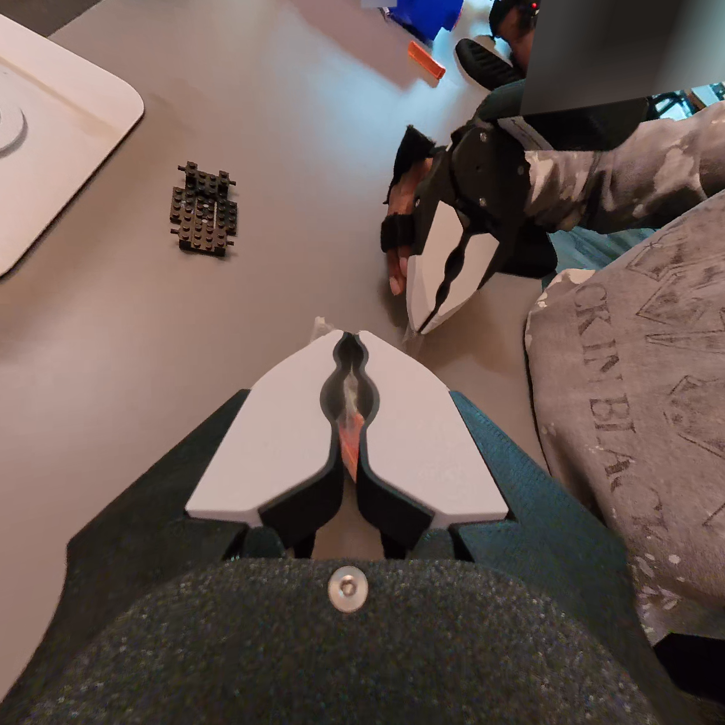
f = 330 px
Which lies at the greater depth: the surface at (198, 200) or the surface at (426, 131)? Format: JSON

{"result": "surface at (426, 131)"}

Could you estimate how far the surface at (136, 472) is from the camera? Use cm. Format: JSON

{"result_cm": 18.7}

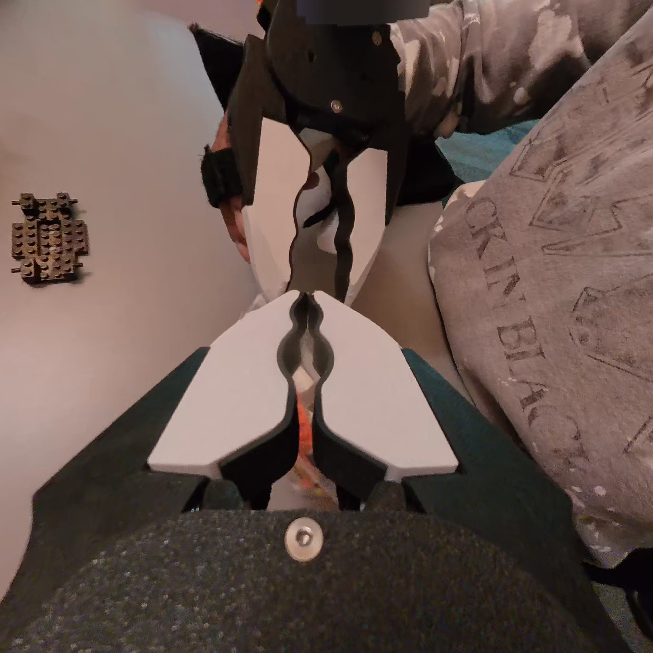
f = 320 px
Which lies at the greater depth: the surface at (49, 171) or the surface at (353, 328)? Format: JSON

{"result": "surface at (49, 171)"}

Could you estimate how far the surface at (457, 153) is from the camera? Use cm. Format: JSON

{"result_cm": 120.7}

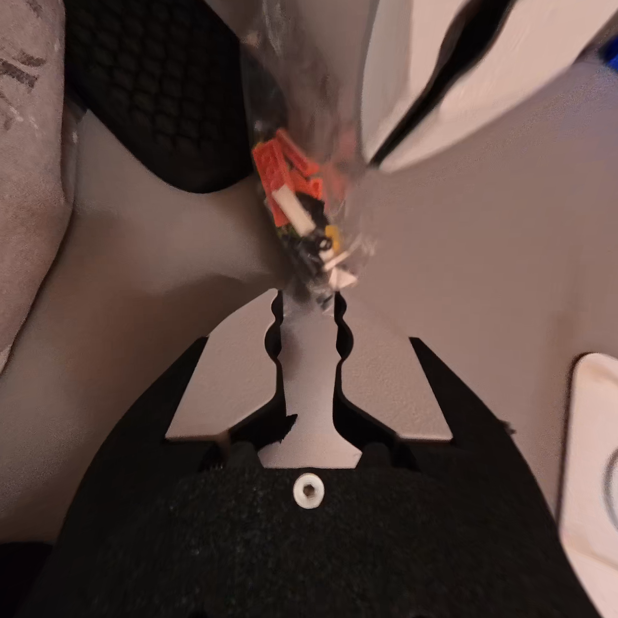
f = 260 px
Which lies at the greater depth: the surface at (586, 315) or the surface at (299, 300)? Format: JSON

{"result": "surface at (586, 315)"}

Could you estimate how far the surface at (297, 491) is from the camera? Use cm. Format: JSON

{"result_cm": 5.0}

